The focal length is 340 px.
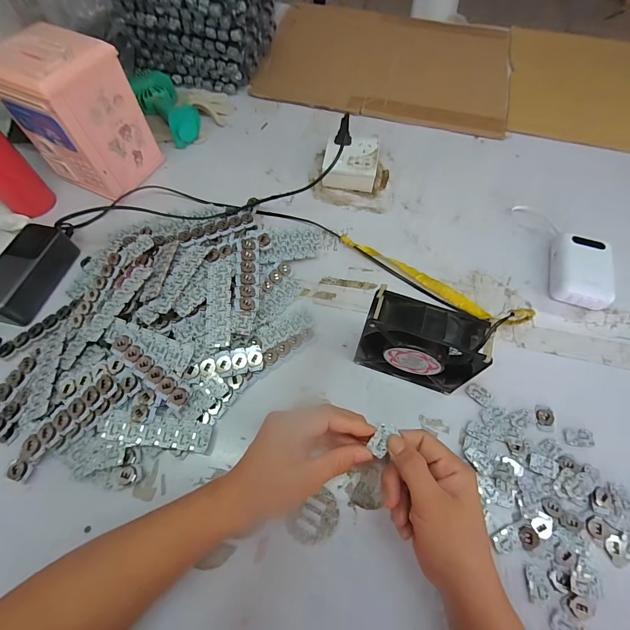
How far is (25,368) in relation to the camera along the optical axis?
0.41 m

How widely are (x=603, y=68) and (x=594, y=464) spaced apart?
106.5 centimetres

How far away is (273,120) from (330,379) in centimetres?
52.5

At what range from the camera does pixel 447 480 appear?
0.918ft

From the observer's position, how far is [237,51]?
0.62 meters

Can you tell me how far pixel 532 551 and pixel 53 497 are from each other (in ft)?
1.72

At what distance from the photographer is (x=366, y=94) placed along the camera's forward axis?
0.68 metres

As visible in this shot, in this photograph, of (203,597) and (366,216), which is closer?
(203,597)

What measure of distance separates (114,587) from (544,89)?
4.518 ft

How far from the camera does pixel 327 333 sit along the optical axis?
0.44 meters

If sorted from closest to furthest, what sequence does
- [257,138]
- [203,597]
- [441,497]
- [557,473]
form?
1. [441,497]
2. [203,597]
3. [557,473]
4. [257,138]

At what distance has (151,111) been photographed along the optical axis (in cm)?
63.0

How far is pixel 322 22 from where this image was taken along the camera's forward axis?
82.3 cm

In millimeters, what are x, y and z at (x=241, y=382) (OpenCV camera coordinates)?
(-87, 79, 406)

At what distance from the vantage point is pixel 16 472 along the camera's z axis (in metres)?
0.36

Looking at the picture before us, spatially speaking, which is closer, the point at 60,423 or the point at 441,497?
the point at 441,497

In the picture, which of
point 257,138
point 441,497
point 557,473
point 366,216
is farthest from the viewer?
point 257,138

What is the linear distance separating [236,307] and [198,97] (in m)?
0.51

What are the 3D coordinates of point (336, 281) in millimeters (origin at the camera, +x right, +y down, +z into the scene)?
(31, -48, 480)

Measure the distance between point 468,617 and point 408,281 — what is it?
1.143 feet

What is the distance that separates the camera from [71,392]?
1.248 ft

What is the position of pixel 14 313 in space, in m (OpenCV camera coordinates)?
(-0.375, -0.003, 0.426)
